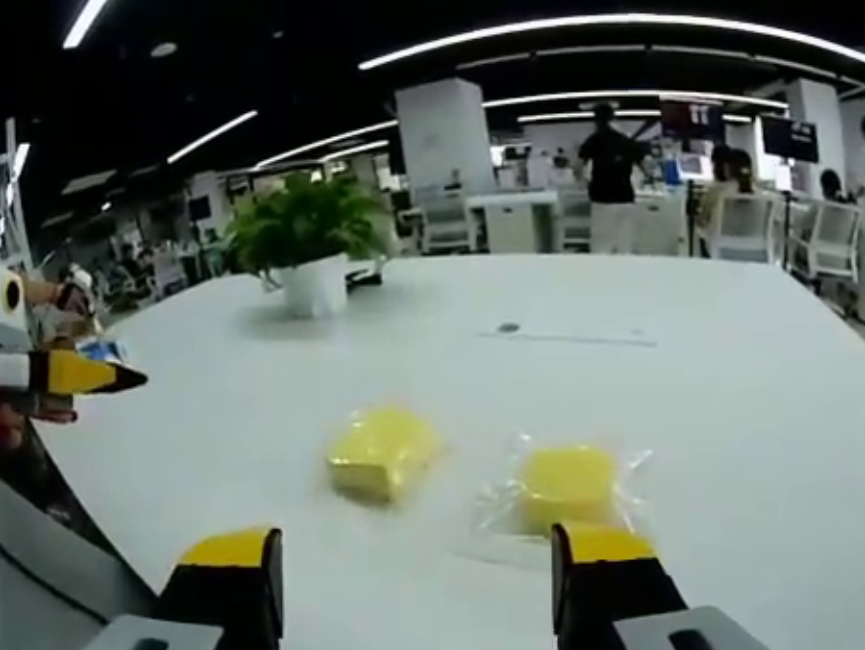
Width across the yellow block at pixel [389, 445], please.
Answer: Around 10.1 centimeters.
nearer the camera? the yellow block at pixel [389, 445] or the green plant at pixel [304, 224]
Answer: The yellow block.
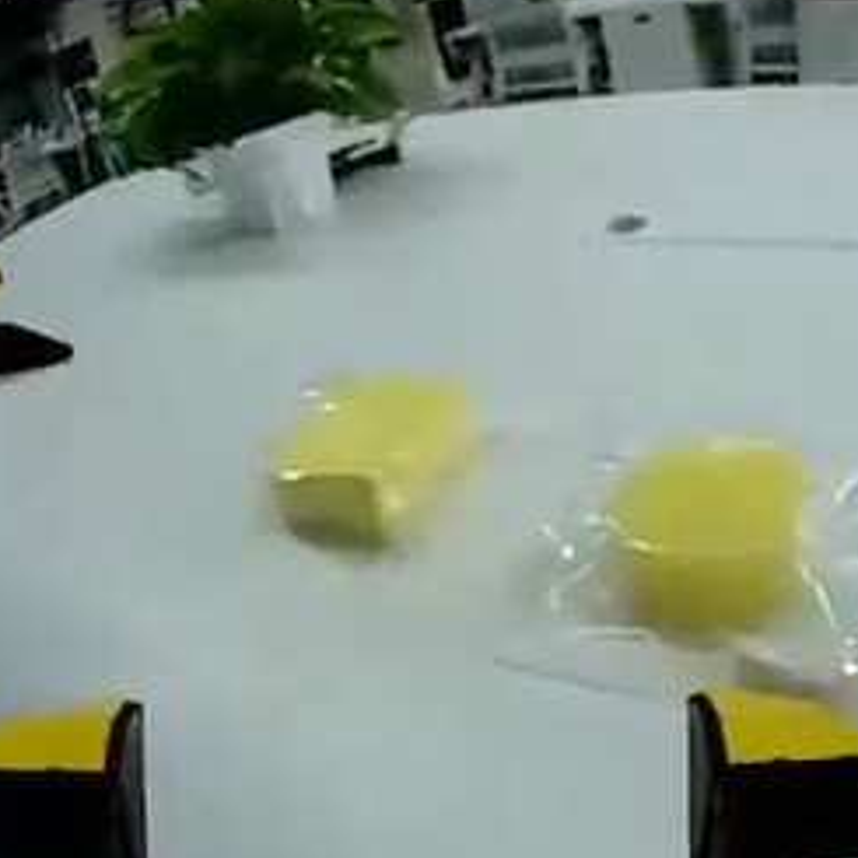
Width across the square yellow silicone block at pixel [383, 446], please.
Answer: Around 10.5 centimeters.
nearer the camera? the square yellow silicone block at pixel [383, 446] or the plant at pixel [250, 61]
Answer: The square yellow silicone block.
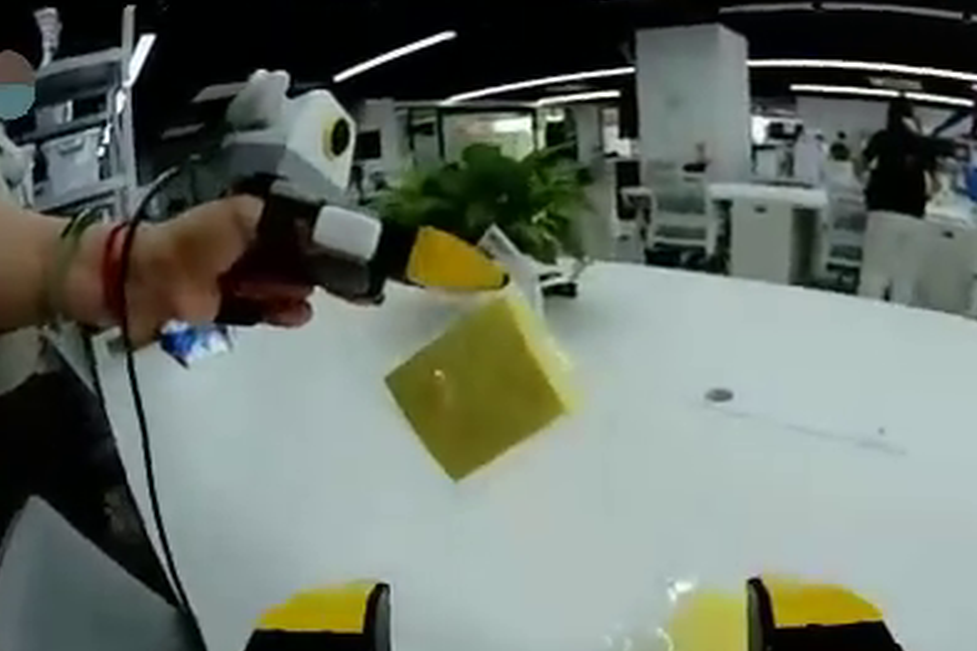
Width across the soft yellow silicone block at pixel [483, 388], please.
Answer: Around 8.6 centimeters.
